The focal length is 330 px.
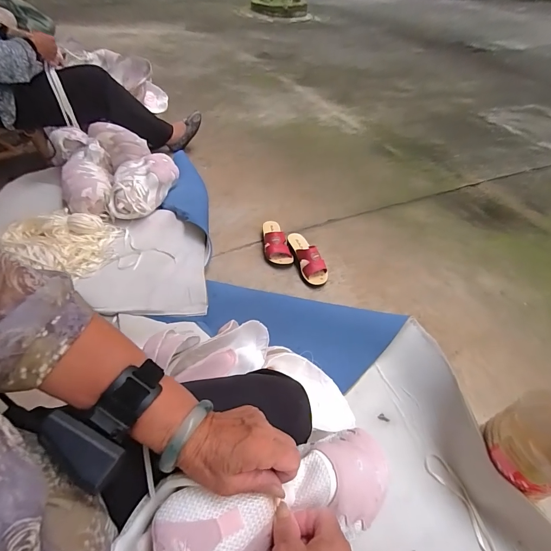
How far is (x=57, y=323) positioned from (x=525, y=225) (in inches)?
63.77

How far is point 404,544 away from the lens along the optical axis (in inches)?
23.78

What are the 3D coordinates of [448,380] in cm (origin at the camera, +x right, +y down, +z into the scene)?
(41.3, 25.0, 76.1)

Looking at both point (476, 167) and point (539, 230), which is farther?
point (476, 167)

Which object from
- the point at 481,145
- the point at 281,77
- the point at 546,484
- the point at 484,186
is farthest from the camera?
the point at 281,77

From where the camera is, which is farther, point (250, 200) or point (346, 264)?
point (250, 200)

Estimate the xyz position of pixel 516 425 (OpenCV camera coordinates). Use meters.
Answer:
(0.407, 0.254, 0.531)

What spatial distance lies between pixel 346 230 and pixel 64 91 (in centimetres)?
115.5

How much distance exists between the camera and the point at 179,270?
41.18 inches

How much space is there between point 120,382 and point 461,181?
5.913ft

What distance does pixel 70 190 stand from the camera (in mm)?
1123

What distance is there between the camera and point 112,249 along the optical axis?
45.30 inches

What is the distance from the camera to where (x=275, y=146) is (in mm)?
1714

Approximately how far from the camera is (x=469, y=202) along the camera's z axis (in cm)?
138.3

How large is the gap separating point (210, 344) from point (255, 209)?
85.4cm

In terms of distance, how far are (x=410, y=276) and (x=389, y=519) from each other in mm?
703

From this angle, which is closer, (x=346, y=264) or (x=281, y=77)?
(x=346, y=264)

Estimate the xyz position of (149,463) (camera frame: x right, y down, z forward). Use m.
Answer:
(-0.121, 0.182, 0.328)

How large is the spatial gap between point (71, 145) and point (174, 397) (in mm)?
1298

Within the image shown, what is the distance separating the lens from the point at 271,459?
28.4 cm

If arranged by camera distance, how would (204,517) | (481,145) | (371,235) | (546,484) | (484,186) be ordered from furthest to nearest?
(481,145)
(484,186)
(371,235)
(546,484)
(204,517)

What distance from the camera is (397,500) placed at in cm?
66.2

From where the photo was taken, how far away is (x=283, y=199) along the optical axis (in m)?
1.387
